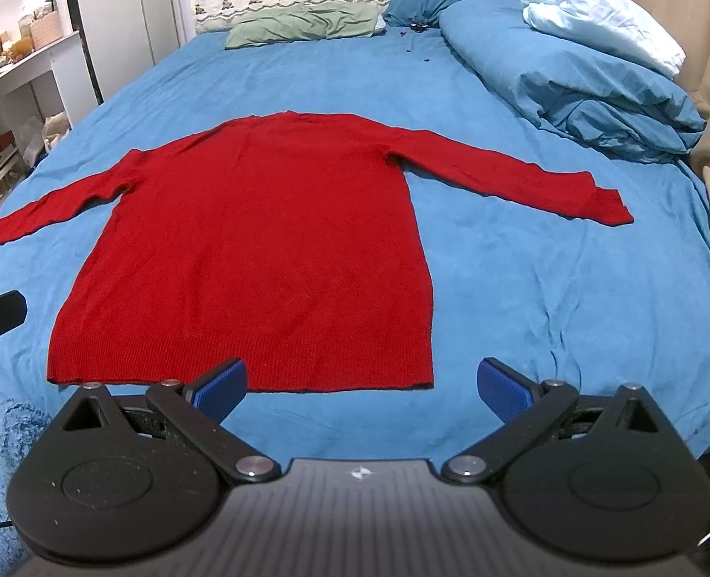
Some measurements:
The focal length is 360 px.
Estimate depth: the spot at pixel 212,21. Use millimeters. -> 1313 millimeters
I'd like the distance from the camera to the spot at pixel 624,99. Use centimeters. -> 54.3 centimeters
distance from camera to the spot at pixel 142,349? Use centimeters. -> 28.9 centimeters
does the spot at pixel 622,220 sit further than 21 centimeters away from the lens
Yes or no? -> Yes
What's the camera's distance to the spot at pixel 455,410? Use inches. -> 10.9 inches
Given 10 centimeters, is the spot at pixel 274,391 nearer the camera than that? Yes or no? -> No
